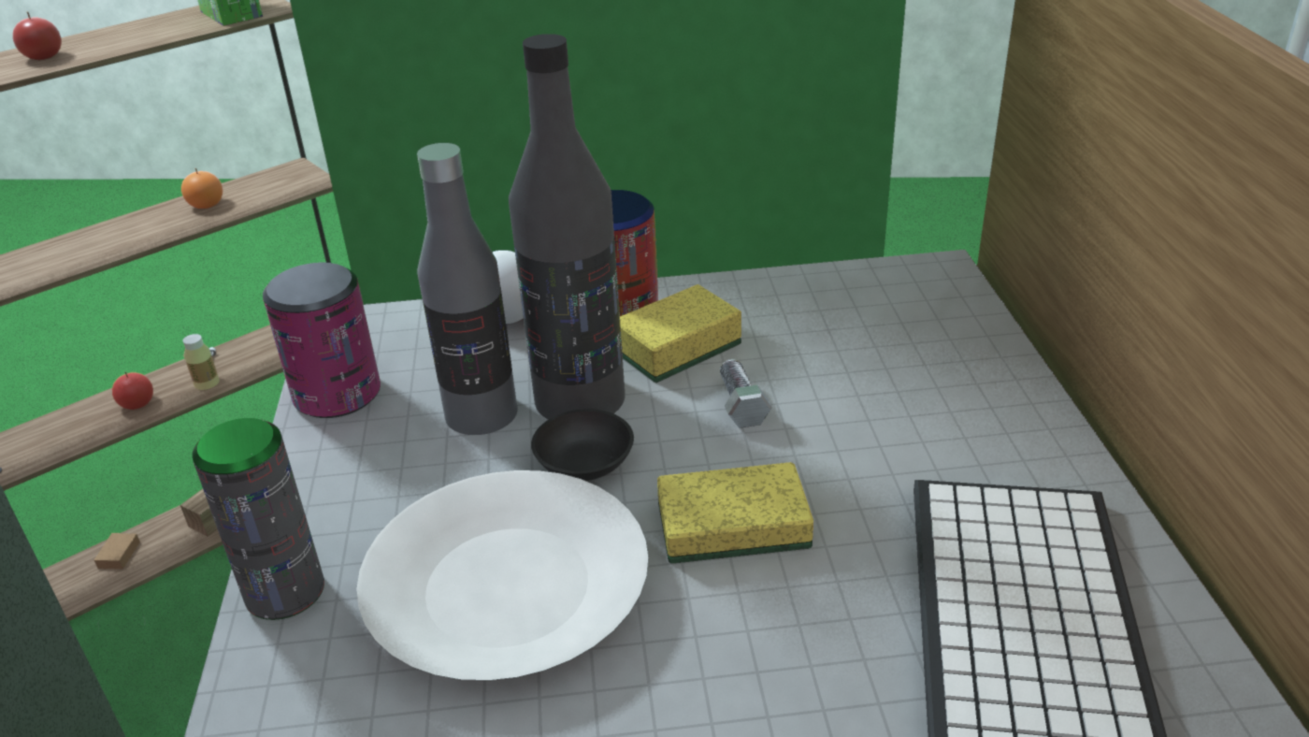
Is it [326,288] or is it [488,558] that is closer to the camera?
[488,558]

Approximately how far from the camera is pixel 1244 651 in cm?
68.2

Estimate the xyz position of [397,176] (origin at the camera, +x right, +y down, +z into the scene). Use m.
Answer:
(-0.300, -0.225, 1.298)

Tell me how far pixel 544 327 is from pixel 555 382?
0.164 ft

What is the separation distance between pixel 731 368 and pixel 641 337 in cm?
8.2

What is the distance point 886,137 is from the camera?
4.394 feet

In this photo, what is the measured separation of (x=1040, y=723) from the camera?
0.625m

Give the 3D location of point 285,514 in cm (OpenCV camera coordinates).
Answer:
(-23.1, 9.2, 69.6)

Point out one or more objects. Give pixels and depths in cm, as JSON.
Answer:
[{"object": "bottle", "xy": [463, 302], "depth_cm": 82.0}, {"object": "bowl", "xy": [582, 443], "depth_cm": 87.0}]

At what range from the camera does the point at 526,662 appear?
67.6 centimetres

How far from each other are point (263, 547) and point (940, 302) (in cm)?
63.1

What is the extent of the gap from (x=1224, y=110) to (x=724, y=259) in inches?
30.28

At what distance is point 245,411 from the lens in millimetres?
2395

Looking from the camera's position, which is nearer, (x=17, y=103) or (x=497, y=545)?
(x=497, y=545)

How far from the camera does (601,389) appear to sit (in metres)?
0.884

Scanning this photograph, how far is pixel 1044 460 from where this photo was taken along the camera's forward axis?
83.7 cm

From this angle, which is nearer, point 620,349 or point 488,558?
point 488,558

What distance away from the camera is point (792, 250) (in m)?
1.413
